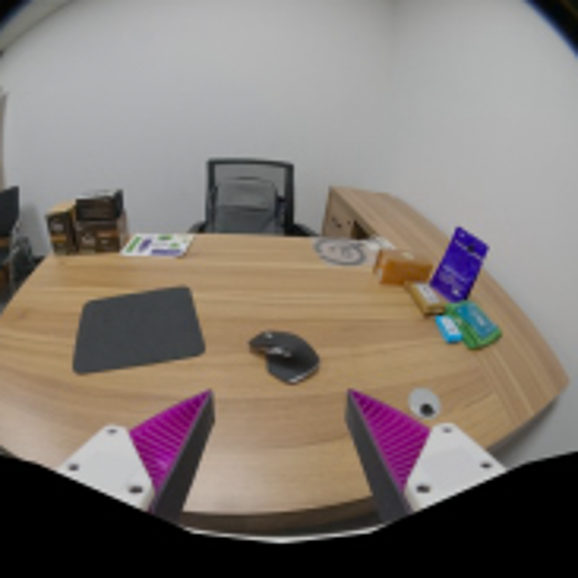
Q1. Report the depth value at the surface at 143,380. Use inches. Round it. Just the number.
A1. 15

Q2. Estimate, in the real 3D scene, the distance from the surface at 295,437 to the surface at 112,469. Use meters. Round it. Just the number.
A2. 0.33

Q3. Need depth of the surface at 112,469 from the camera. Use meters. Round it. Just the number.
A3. 0.06

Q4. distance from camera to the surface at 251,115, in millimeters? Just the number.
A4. 1529

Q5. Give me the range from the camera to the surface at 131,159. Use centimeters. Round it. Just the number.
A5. 153

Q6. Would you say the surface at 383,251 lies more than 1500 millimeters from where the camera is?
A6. nope

